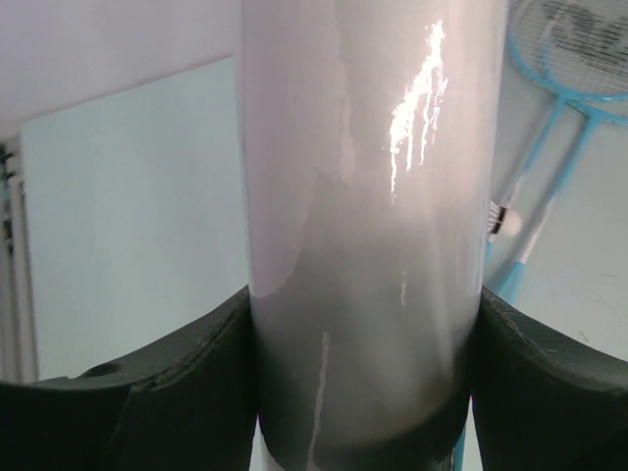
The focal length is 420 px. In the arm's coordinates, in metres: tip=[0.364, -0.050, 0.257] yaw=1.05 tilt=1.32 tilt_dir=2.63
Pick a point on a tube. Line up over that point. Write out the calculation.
Tube: at (370, 80)
Where the gripper would land: (366, 287)
Error right in the picture ≈ 0.006 m
Error up in the picture ≈ 0.012 m
Picture right, in the arm's axes = (cos(yaw), sin(yaw)) = (cos(1.05), sin(1.05)) = (0.498, 0.867)
Picture up, in the arm's axes = (-sin(yaw), cos(yaw)) = (-0.867, 0.498)
Move = error right * picture right + error up * picture up = 0.006 * (0.498, 0.867) + 0.012 * (-0.867, 0.498) = (-0.007, 0.011) m
Target = tip + move = (0.364, -0.050) + (-0.007, 0.011) = (0.357, -0.039) m
Length of the move = sqrt((-0.007)^2 + 0.011^2) = 0.013 m
Lined up before moving (within 0.02 m)? 0.013 < 0.02, so yes
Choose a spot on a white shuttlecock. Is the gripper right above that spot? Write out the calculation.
White shuttlecock: at (502, 218)
Where the gripper would land: (366, 287)
Error right in the picture ≈ 0.113 m
Error up in the picture ≈ 0.132 m
Picture right, in the arm's axes = (cos(yaw), sin(yaw)) = (cos(1.05), sin(1.05)) = (0.498, 0.867)
Picture up, in the arm's axes = (-sin(yaw), cos(yaw)) = (-0.867, 0.498)
Move = error right * picture right + error up * picture up = 0.113 * (0.498, 0.867) + 0.132 * (-0.867, 0.498) = (-0.058, 0.164) m
Target = tip + move = (0.364, -0.050) + (-0.058, 0.164) = (0.306, 0.114) m
Length of the move = sqrt((-0.058)^2 + 0.164^2) = 0.174 m
Lined up (within 0.02 m)? 0.174 >= 0.02, so no
